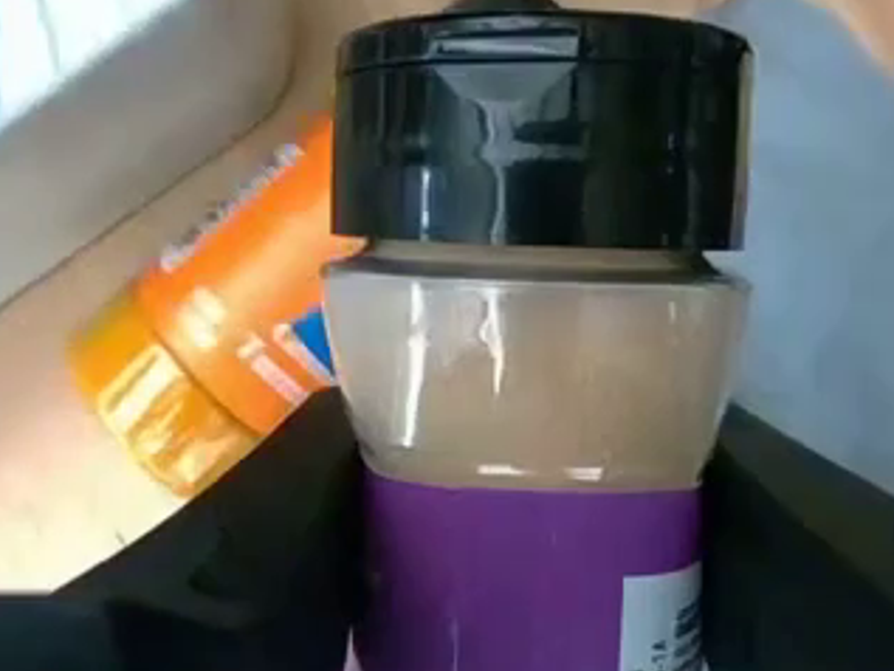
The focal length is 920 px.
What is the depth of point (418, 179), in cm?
8.1
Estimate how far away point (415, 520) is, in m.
0.08
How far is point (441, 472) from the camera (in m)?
0.08
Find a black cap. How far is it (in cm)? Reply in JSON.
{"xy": [540, 125], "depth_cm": 7.8}
